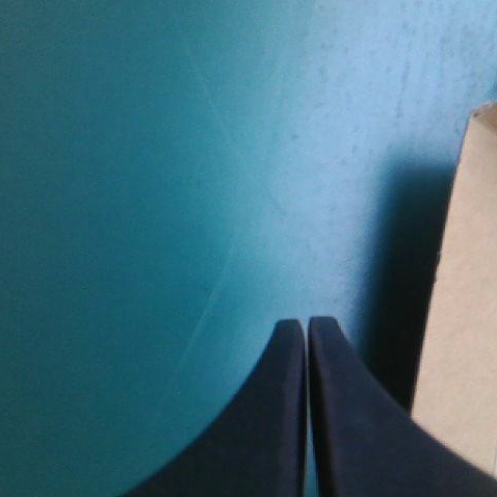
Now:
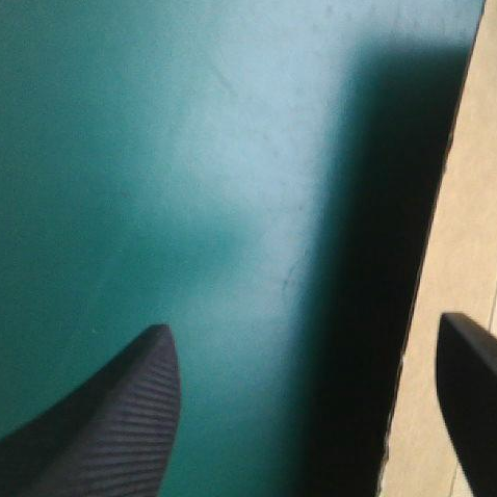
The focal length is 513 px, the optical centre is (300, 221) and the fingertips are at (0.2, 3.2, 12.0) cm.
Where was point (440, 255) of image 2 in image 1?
[439, 345]
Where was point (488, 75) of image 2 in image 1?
[473, 203]
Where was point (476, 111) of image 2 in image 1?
[464, 232]
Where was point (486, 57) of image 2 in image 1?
[468, 191]
